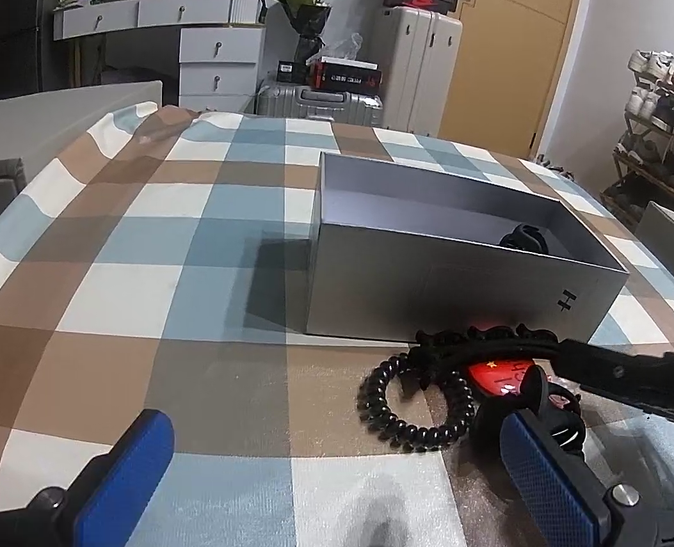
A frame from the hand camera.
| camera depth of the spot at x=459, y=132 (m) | 2.22 |
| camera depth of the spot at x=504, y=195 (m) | 0.26 |
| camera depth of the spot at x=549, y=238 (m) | 0.27 |
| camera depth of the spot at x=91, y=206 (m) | 0.28 |
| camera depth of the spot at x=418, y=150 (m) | 0.52 |
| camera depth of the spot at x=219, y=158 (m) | 0.39 |
